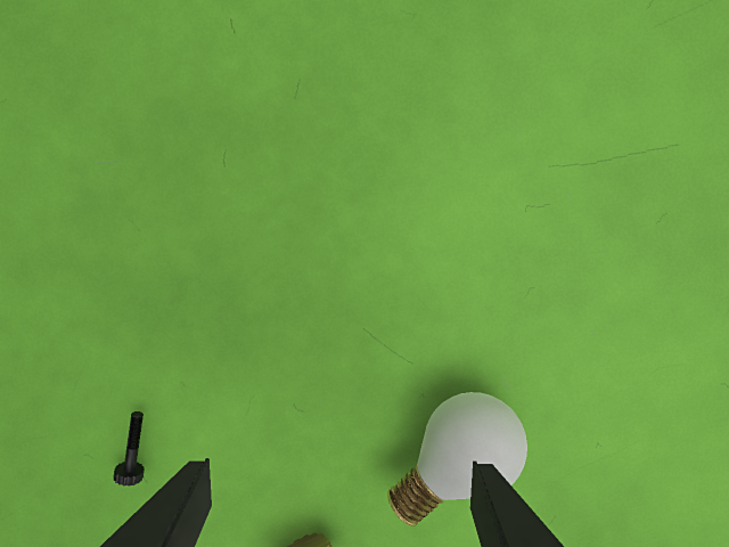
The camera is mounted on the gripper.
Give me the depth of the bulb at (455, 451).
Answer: 0.164 m
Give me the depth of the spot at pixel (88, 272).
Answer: 0.185 m
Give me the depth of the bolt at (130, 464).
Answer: 0.193 m
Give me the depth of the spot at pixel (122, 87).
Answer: 0.173 m
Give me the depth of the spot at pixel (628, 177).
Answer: 0.174 m
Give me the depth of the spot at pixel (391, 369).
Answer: 0.189 m
